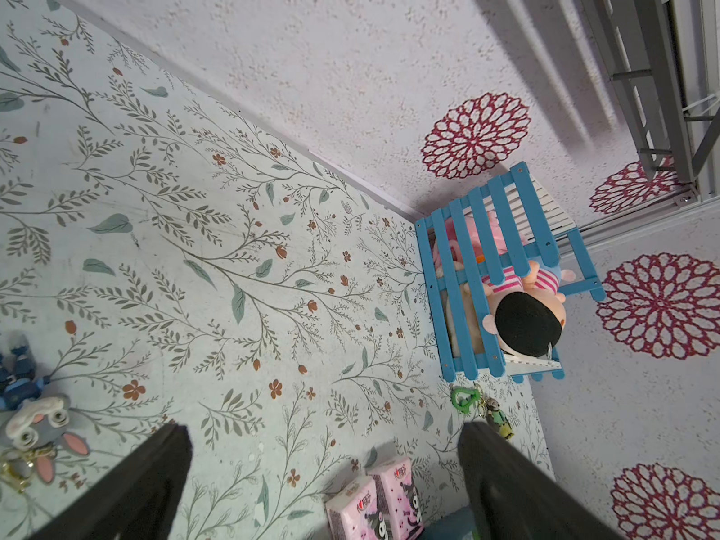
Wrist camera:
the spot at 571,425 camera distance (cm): 74
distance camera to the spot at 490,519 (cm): 9
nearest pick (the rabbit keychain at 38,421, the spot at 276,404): rabbit keychain at 38,421
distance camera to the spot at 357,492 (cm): 32
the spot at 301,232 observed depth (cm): 41
